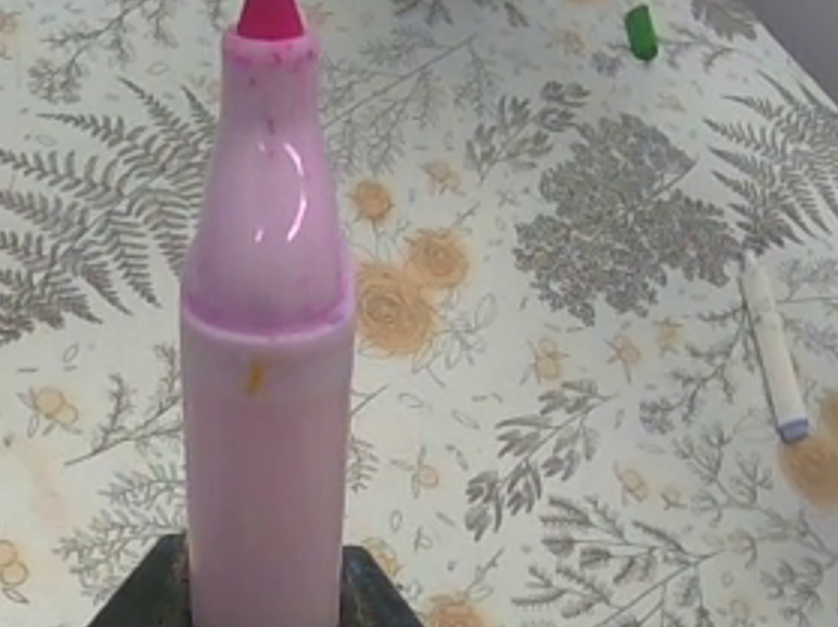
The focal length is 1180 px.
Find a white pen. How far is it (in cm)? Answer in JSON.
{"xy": [770, 337], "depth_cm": 56.5}
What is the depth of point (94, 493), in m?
0.410
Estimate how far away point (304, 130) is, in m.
0.090
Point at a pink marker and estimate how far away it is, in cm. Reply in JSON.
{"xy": [271, 262], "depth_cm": 9.0}
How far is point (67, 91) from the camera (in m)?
0.487
